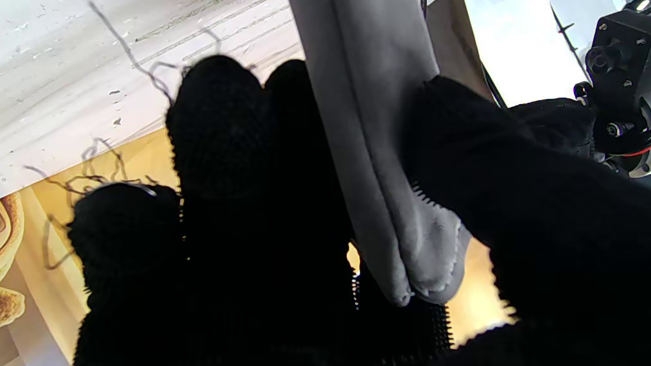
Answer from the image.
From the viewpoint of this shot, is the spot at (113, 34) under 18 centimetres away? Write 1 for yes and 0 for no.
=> 0
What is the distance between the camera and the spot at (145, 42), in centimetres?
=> approximately 28.9 centimetres
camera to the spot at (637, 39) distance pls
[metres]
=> approximately 0.200 metres
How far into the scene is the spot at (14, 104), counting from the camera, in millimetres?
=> approximately 261 millimetres
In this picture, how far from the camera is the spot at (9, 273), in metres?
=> approximately 0.409 metres
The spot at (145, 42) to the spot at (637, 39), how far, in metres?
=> approximately 0.343 metres
